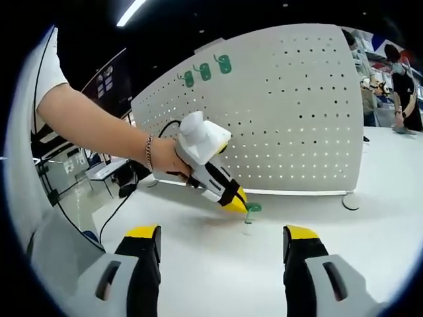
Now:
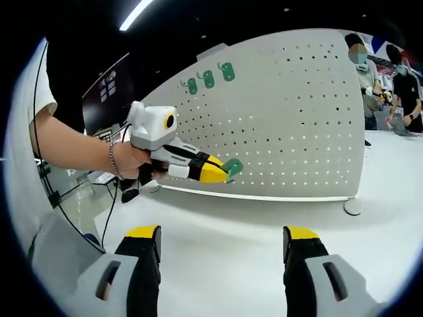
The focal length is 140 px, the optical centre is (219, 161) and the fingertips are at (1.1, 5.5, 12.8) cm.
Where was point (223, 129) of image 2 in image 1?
[220, 121]
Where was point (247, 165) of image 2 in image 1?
[244, 158]
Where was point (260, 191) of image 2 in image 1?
[257, 184]
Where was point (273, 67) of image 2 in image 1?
[271, 59]
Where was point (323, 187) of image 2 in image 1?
[321, 181]
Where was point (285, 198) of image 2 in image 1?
[282, 191]
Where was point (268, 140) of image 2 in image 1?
[265, 133]
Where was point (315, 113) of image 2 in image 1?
[313, 105]
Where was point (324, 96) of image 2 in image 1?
[321, 89]
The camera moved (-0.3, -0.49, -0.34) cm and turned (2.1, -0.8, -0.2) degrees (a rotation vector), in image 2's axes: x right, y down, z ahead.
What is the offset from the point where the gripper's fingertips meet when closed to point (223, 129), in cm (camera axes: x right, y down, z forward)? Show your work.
Same point in image 1: (220, 121)
Lens distortion: small
Without the rotation = (220, 121) rotated by (-2.1, 0.8, 0.2) degrees = (222, 126)
Parallax in y = 126 − 129 = -3 px, too small to triangulate
Depth by eye ≈ 32.0 cm
Right of the camera ≈ 1.0 cm
Down from the camera ≈ -7.6 cm
Offset = (right, down, depth) − fingertips = (1.0, -7.6, 32.0) − (1.1, 5.5, 12.8) = (-0.1, -13.1, 19.2) cm
Between the fingers? no
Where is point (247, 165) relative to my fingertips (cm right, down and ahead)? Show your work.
Same point in image 1: (244, 158)
Lens distortion: small
Without the rotation = (244, 158) rotated by (-2.1, 0.8, 0.2) degrees = (246, 163)
Parallax in y = 163 − 165 = -2 px, too small to triangulate
Depth by eye ≈ 32.7 cm
Right of the camera = (x − centre x) × depth / focal length = (247 − 219) × 32.7 / 140 = 6.5 cm
Down from the camera = (y − centre y) × depth / focal length = (165 − 161) × 32.7 / 140 = 0.9 cm
Offset = (right, down, depth) − fingertips = (6.5, 0.9, 32.7) − (1.1, 5.5, 12.8) = (5.4, -4.6, 19.9) cm
Between the fingers? no
